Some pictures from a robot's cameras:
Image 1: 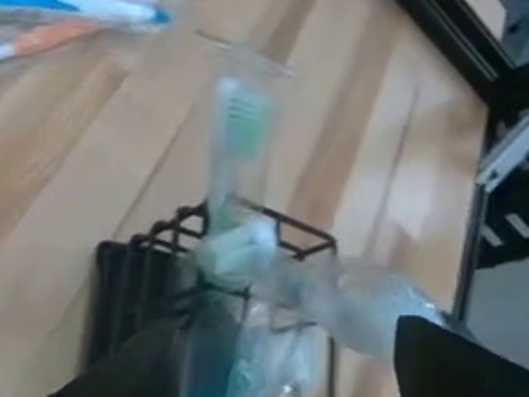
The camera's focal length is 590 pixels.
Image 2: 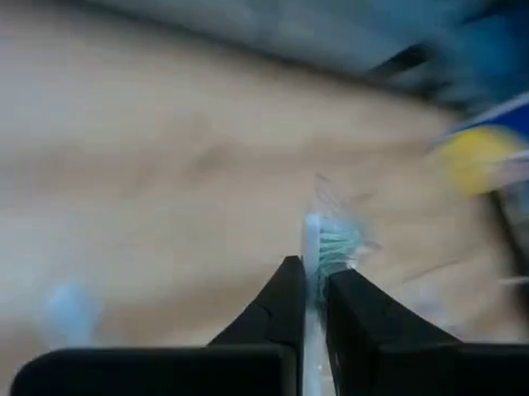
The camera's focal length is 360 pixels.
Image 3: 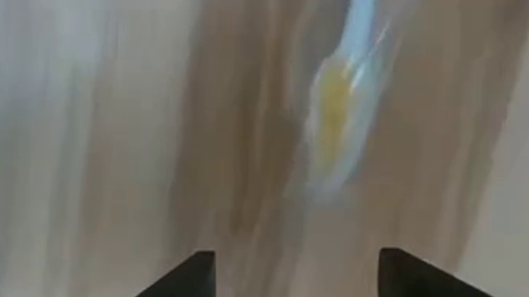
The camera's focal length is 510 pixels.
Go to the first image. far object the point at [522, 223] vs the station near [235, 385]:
point at [522, 223]
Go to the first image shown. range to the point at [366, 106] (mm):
505
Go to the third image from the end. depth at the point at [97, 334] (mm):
287
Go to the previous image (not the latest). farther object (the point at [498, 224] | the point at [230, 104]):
point at [498, 224]
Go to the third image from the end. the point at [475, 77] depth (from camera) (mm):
633
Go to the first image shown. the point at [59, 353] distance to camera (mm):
278
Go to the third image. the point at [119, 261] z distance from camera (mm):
118
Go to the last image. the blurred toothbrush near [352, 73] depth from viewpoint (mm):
120
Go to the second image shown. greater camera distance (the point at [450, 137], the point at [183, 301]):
point at [450, 137]
